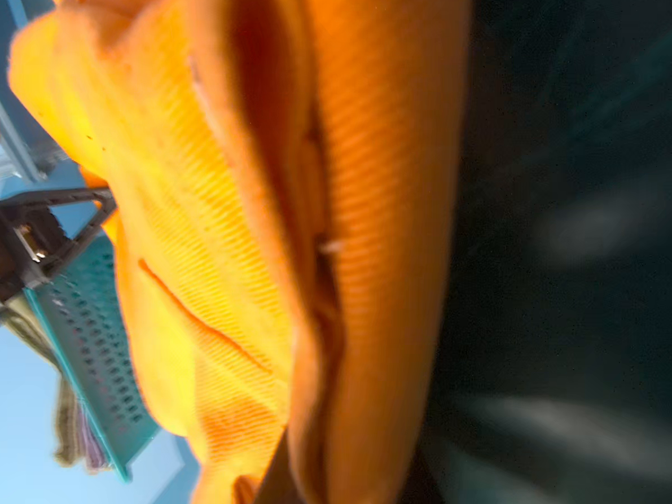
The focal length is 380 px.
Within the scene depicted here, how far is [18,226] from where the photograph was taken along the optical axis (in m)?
0.274

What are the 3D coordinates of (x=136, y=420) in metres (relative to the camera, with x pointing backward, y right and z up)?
(-0.418, -0.215, -0.167)

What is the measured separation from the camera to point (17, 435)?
725 millimetres

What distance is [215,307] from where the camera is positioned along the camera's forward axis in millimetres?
108

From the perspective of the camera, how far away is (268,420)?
11.4cm

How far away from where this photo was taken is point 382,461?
0.208ft

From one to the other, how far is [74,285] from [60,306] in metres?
0.024

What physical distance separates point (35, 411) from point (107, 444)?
20.05 inches

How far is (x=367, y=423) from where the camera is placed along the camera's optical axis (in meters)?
0.062

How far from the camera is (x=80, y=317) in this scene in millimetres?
395

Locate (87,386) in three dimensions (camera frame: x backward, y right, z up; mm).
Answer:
(-387, -251, -125)

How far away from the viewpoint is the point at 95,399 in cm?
39.1

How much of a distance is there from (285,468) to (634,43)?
78mm

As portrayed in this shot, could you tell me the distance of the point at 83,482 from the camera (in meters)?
0.758

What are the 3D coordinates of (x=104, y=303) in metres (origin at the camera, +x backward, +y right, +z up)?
(-0.414, -0.253, -0.051)
